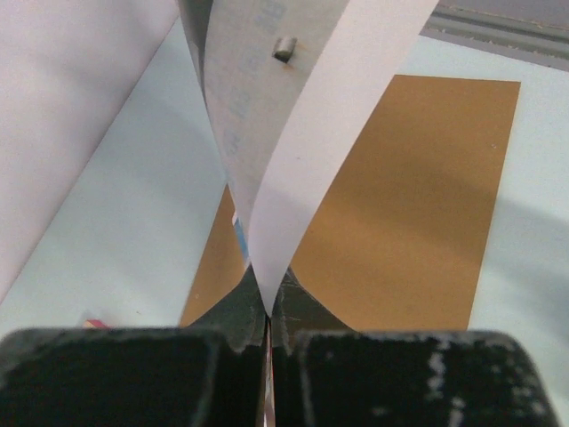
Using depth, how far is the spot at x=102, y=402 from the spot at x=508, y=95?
~47.1 cm
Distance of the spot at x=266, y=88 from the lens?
~8.2 cm
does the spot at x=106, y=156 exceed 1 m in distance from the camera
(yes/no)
no
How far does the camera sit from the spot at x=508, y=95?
~40.5 cm
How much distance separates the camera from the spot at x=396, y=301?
~39.0 cm
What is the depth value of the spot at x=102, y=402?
~3.0 cm
